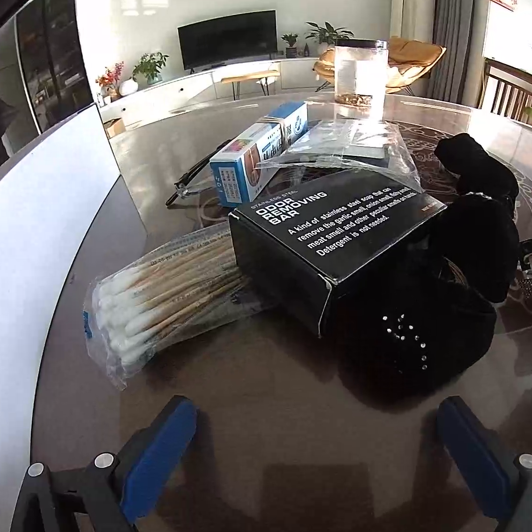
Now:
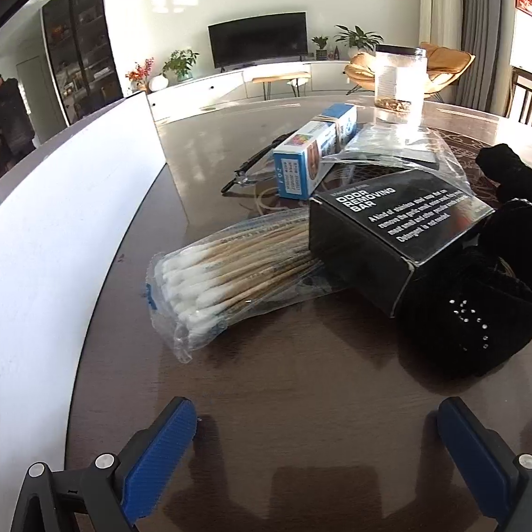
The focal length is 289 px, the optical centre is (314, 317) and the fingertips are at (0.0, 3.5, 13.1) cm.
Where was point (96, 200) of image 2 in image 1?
[47, 223]
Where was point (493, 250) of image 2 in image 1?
[444, 251]
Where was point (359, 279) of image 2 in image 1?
[287, 294]
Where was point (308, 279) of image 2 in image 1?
[236, 298]
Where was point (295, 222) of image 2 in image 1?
[226, 236]
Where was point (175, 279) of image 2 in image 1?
[108, 305]
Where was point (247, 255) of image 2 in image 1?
[175, 276]
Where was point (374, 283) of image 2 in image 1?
[301, 299]
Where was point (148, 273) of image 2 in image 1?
[85, 300]
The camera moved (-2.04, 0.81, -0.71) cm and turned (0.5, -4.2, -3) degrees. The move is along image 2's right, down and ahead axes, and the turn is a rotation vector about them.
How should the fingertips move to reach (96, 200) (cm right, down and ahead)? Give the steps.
Same point in image 1: (47, 223)
Lens distortion: too large to triangulate
Depth ≈ 15.0 cm
Right of the camera ≈ -15.6 cm
Down from the camera ≈ -8.4 cm
From the fingertips = (right, down, depth) − fingertips = (-15.6, -8.4, 15.0) − (0.0, 3.5, 13.1) = (-15.6, -11.9, 1.9) cm
Between the fingers? no
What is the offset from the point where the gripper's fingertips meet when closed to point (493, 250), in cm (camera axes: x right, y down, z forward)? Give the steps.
Same point in image 1: (444, 251)
Lens distortion: too large to triangulate
Depth ≈ 12.0 cm
Right of the camera ≈ 8.8 cm
Down from the camera ≈ -3.3 cm
From the fingertips = (right, down, depth) − fingertips = (8.8, -3.3, 12.0) − (0.0, 3.5, 13.1) = (8.8, -6.8, -1.1) cm
Between the fingers? no
